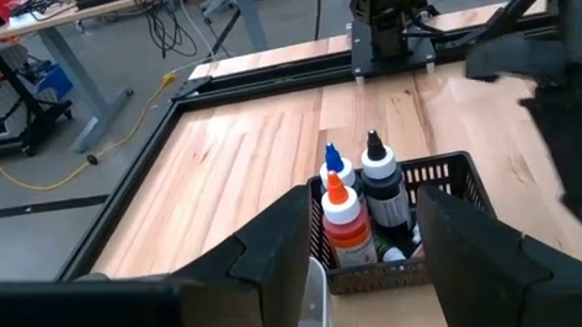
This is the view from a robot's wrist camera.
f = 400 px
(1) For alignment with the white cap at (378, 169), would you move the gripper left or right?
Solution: right
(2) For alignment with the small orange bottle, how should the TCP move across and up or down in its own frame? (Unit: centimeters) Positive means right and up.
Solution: 0.0, -10.2
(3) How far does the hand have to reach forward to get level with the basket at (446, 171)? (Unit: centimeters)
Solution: 24.0
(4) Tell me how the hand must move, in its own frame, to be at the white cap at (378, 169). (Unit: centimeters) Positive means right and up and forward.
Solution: 2.7, -7.6, 19.2
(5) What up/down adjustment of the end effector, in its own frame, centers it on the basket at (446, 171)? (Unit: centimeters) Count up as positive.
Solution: -10.0
